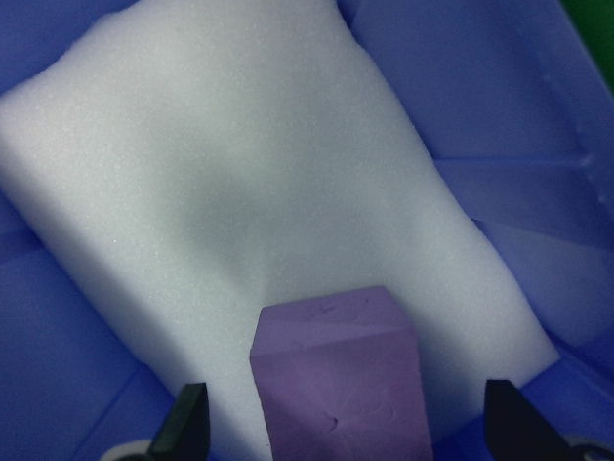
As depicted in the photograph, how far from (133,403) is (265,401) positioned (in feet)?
0.237

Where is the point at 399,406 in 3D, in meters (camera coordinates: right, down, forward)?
(0.033, 0.062, 0.159)

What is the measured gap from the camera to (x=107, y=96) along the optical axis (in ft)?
0.664

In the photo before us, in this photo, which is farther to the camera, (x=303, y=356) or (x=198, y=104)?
(x=198, y=104)

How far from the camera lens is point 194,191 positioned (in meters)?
0.209

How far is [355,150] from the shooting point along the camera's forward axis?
0.683 ft

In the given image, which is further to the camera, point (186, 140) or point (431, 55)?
point (186, 140)

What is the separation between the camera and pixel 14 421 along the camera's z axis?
0.475 feet

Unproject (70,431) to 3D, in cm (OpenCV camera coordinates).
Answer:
(-8.4, 7.2, 16.1)

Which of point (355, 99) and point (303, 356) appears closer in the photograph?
point (303, 356)

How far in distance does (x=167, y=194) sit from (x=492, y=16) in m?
0.153

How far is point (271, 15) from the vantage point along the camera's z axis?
199 millimetres

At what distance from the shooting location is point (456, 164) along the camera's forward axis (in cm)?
18.4

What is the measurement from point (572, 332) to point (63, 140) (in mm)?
238

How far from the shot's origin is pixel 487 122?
0.459ft

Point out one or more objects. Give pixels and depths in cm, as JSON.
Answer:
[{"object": "purple block", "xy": [340, 385], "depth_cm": 15.9}]

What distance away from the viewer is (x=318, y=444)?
0.530 ft
